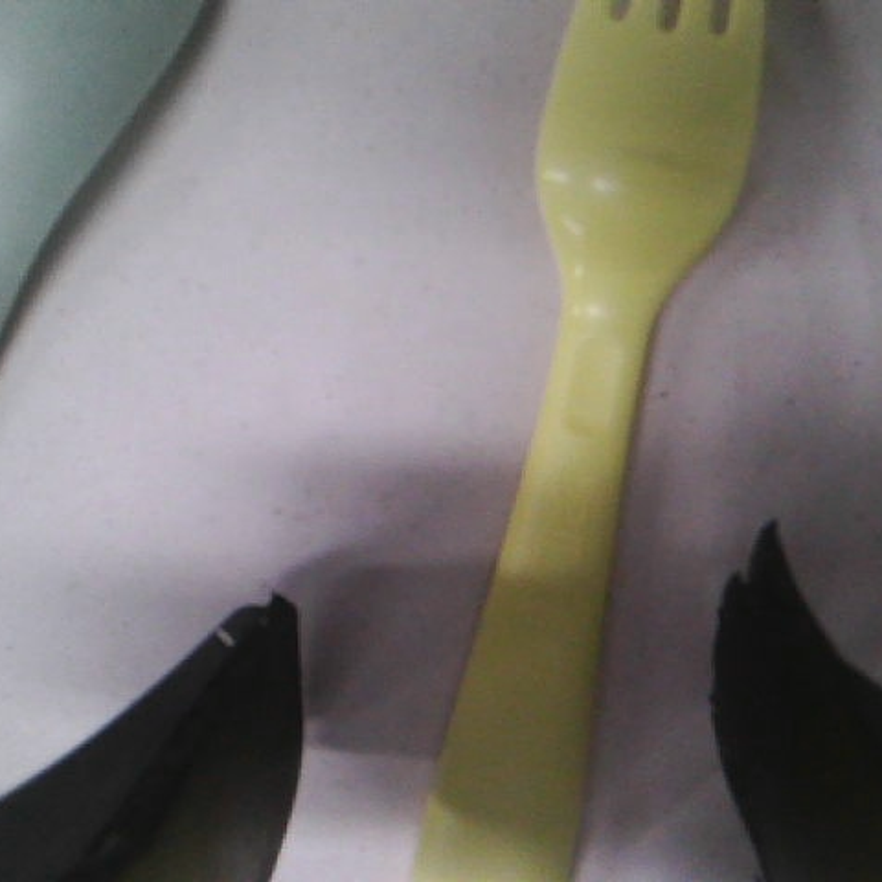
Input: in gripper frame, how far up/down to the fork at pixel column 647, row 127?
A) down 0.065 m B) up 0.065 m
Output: B)
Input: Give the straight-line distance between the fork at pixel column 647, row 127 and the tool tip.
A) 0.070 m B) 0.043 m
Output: A)
